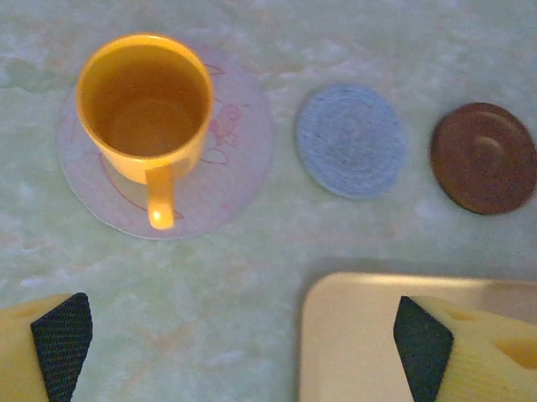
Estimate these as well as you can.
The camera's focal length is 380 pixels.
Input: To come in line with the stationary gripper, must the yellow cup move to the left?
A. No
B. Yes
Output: A
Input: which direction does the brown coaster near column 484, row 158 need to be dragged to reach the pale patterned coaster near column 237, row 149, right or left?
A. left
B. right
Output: A
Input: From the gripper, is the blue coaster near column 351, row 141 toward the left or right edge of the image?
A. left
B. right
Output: B
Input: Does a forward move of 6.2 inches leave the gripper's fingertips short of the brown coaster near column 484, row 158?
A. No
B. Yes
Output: B
